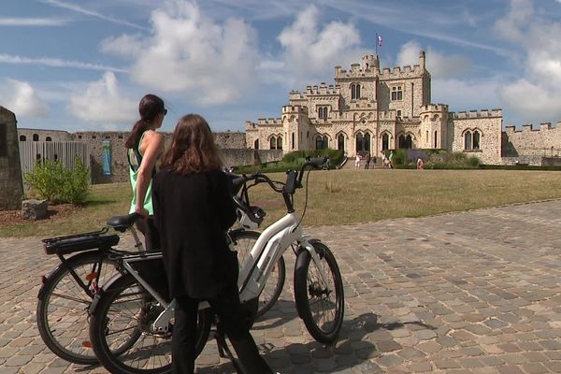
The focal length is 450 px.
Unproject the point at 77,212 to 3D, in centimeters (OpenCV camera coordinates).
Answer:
(-554, 70, 1220)

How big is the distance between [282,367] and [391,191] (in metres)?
14.0

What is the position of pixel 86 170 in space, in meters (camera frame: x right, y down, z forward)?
(-6.07, -0.51, 14.02)

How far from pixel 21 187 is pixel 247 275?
1148 cm

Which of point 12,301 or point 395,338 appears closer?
point 395,338

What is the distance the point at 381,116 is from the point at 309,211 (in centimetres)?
4562

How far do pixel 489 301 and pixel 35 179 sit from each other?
12.5m

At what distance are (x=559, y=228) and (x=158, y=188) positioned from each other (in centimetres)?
874

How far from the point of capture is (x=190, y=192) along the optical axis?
2.54m

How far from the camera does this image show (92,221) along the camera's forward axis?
35.6 feet

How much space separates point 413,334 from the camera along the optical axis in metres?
3.82

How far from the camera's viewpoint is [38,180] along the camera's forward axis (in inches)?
509

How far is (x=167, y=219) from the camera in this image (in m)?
2.61

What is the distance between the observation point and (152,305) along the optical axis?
3127 mm

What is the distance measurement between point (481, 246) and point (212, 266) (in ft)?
19.6

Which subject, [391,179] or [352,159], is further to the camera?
[352,159]

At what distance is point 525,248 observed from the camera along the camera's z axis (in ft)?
23.2

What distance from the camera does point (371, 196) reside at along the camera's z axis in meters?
15.0

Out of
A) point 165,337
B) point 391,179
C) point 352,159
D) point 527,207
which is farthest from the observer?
point 352,159

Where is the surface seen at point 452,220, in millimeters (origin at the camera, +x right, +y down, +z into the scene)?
(3940, 762, 10289)

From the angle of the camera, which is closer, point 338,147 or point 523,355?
point 523,355

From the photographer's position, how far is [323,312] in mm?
3633

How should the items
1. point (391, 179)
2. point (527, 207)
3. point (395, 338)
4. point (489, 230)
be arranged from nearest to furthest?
point (395, 338) < point (489, 230) < point (527, 207) < point (391, 179)
